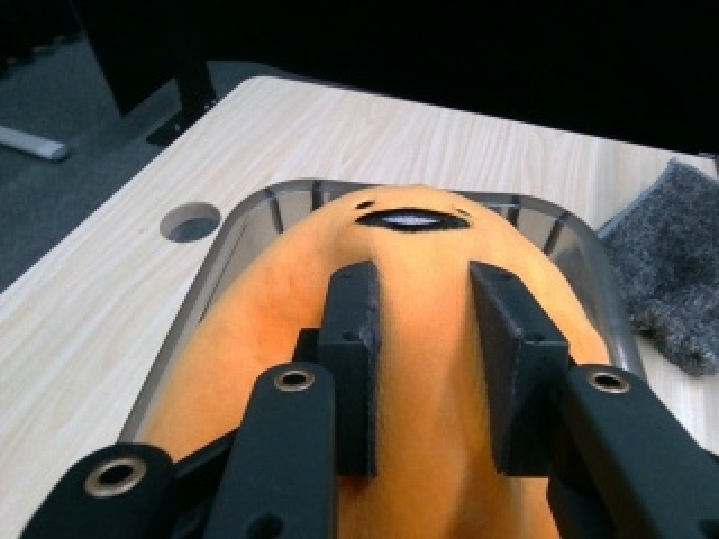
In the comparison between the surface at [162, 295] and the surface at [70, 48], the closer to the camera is the surface at [162, 295].
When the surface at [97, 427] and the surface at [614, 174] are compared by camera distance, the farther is the surface at [614, 174].
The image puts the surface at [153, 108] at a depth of 182 cm.
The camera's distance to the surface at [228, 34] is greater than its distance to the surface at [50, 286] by 108 cm.
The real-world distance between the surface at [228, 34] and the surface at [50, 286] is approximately 129 cm.
